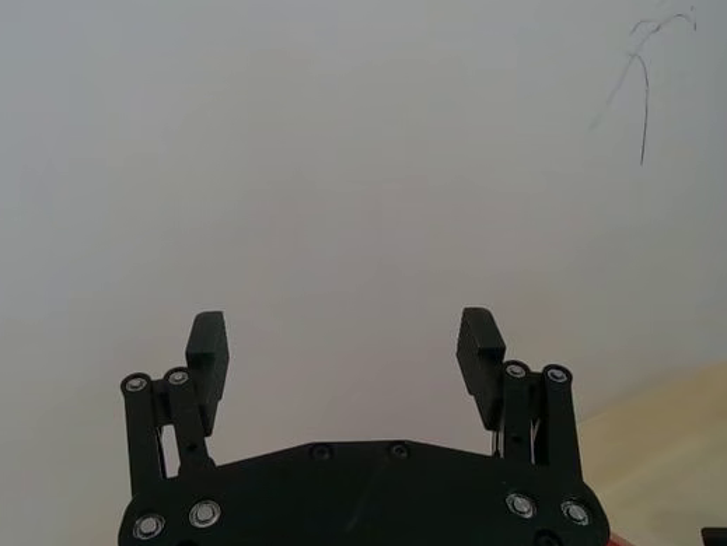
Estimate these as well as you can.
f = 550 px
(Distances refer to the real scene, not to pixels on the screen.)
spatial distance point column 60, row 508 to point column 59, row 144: 8.5 inches
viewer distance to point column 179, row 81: 12.3 inches
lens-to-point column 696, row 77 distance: 20.6 inches
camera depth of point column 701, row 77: 20.7 inches
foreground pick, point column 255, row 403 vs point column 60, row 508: point column 60, row 508
